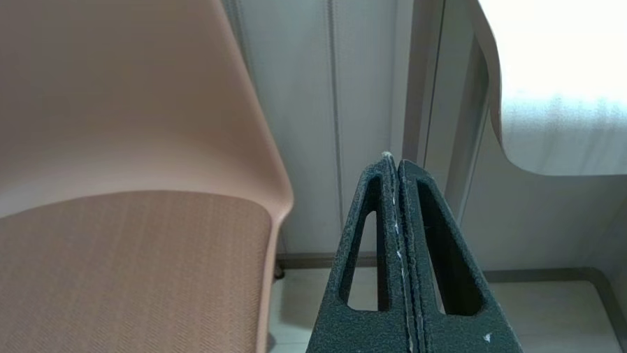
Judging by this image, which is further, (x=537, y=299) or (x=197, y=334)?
(x=537, y=299)

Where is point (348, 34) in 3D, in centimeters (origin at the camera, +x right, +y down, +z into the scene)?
(4.6, -18.2, 59.0)

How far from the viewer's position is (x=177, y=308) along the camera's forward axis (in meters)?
0.461

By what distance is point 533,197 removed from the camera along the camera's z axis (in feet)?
2.689

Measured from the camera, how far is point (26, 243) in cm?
53.7

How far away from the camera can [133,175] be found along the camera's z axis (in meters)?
0.598

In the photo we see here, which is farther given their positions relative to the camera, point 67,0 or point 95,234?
point 95,234

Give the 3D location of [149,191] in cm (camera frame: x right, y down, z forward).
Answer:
(-19.8, 1.9, 57.5)

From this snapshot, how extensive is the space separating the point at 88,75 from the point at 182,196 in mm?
162

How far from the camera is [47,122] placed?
1.786 ft

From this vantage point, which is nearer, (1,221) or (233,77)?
(233,77)

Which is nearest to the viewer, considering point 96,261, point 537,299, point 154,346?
point 154,346

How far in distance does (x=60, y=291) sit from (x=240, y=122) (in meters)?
0.255

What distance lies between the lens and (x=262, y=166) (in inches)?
21.72

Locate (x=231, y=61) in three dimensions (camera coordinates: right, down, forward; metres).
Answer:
(-0.081, -0.115, 0.474)

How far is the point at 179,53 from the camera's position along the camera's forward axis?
473 millimetres

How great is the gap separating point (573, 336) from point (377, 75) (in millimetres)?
671

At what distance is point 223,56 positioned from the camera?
47.0 cm

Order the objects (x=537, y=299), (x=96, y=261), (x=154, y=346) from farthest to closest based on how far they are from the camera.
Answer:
(x=537, y=299) > (x=96, y=261) > (x=154, y=346)

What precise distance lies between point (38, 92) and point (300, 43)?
0.304m

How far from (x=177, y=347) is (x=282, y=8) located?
406 mm

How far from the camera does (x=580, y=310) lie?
0.889 metres

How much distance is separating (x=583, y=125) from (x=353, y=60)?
0.411 m
